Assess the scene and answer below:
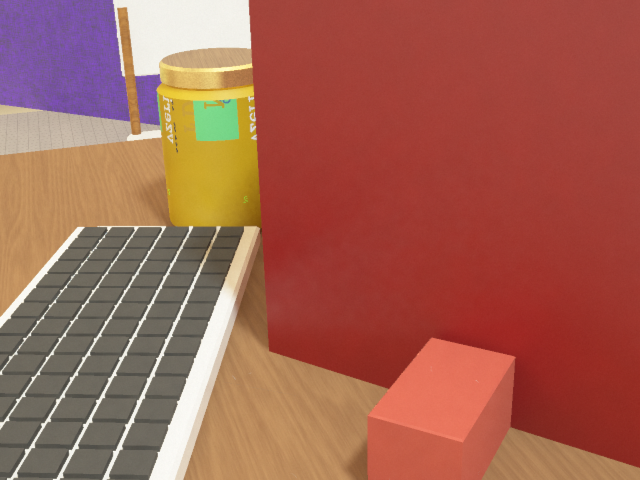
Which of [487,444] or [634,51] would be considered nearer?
[634,51]

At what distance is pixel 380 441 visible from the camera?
34.3 cm

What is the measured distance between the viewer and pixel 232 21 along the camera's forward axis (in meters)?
2.46

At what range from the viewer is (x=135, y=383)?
406 millimetres

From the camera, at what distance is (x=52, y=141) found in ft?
13.49

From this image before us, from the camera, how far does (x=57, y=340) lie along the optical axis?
0.45 metres

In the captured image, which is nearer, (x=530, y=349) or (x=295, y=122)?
(x=530, y=349)

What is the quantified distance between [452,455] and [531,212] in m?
0.10

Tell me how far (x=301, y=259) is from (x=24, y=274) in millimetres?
230

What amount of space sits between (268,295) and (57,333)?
4.48 inches

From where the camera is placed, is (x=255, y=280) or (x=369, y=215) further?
(x=255, y=280)

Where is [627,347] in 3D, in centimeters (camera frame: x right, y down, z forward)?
(12.5, 4.4, 34.9)

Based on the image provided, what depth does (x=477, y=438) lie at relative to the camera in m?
0.34

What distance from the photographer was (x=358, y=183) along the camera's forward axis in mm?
393

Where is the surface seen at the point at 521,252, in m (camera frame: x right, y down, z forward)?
(0.085, 0.005, 0.360)

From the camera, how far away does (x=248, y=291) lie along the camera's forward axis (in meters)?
0.53

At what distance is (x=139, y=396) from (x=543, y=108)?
0.22 m
